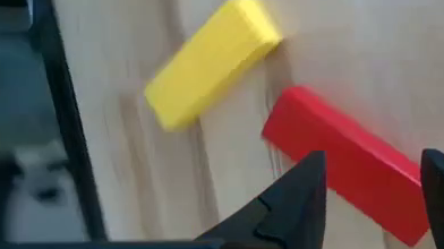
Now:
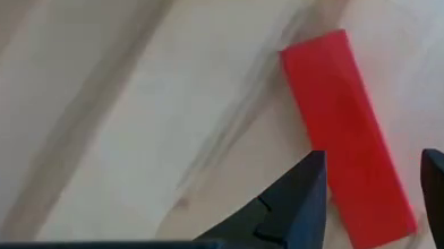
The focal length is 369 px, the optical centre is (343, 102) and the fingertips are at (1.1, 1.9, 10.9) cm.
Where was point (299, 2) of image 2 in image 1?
[263, 84]
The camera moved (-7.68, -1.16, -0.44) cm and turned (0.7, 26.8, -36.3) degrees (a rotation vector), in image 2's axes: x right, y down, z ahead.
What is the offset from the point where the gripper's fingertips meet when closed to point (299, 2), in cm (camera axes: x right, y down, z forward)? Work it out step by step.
Match in image 1: (263, 84)
Lens distortion: small
Corrected for the turn = (263, 84) rotated by (-0.7, -26.8, 36.3) degrees = (93, -31)
Shift in x = 93 - 299 = -206 px
Pixels from centre = 93 - 343 = -250 px
Depth = (focal length * move right - pixels from centre * move ahead) / shift = (369 * (-7.68) - (-250) * (-0.44)) / (-206) = (-2833.92 - 110) / (-206) = -2943.92 / (-206) = 14.3 cm
Right of the camera = (x - centre x) * depth / focal length = (299 - 343) * 14.3 / 369 = -1.7 cm
Down from the camera = (y - centre y) * depth / focal length = (2 - 102) * 14.3 / 369 = -3.9 cm
Offset = (right, down, depth) - fingertips = (-1.7, -3.9, 14.3) - (1.1, 1.9, 10.9) = (-2.8, -5.8, 3.4) cm
Would the fingertips close on that exact spot? no
